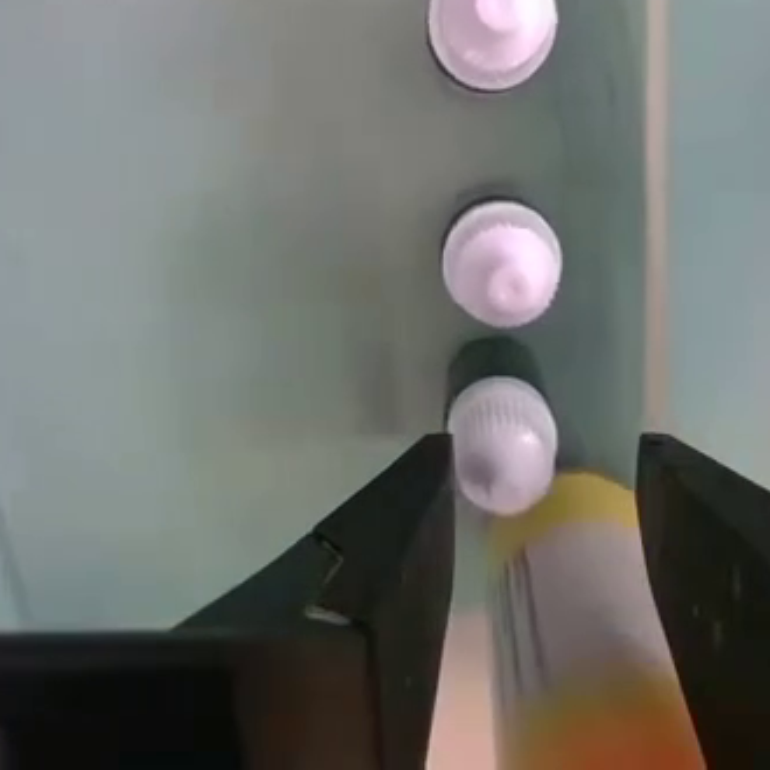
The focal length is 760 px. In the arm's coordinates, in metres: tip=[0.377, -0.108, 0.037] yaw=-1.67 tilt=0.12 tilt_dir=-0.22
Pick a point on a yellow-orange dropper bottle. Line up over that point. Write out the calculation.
Yellow-orange dropper bottle: at (568, 589)
Where the gripper would land: (557, 460)
Gap right in the picture ~ 0.002 m
Gap up in the picture ~ -0.021 m
Picture right, in the arm's axes = (cos(yaw), sin(yaw)) = (cos(-1.67), sin(-1.67)) = (-0.099, -0.995)
Picture up, in the arm's axes = (-sin(yaw), cos(yaw)) = (0.995, -0.099)
Move = gap right * picture right + gap up * picture up = 0.002 * (-0.099, -0.995) + (-0.021) * (0.995, -0.099) = (-0.021, 0.000) m
Target = tip + move = (0.377, -0.108) + (-0.021, 0.000) = (0.356, -0.108) m
Distance to move = sqrt((-0.021)**2 + 0.000**2) = 0.021 m
Lined up before moving (within 0.02 m)? 0.021 >= 0.02, so no
